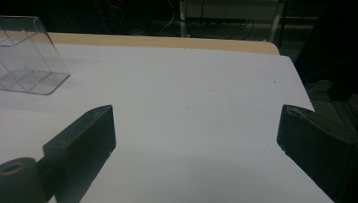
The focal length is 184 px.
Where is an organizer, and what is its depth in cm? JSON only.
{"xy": [24, 59], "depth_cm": 24.1}
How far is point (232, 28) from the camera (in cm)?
189.6
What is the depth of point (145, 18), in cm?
154.3
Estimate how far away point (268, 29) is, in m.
1.826
